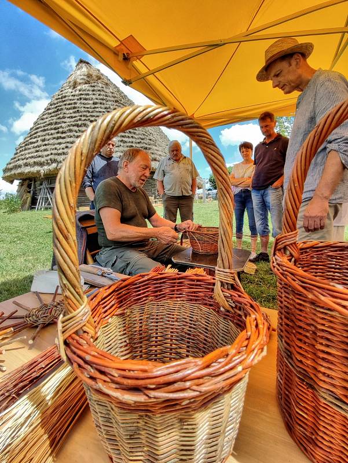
> Can I get the width of the small wicker basket at (204, 239)?
A. 0.05 m B. 0.03 m C. 0.21 m D. 0.11 m
C.
> How far apart, point to point, are the straw hat at (282, 51) and the small wicker basket at (204, 239)?
A. 1.57 m B. 0.64 m C. 1.01 m
C.
> Depth of the small wicker basket at (204, 239) from the viewer?
A. 0.91 m B. 1.57 m
B.
> Find the depth of the straw hat at (282, 51).
A. 0.73 m B. 1.30 m
B.
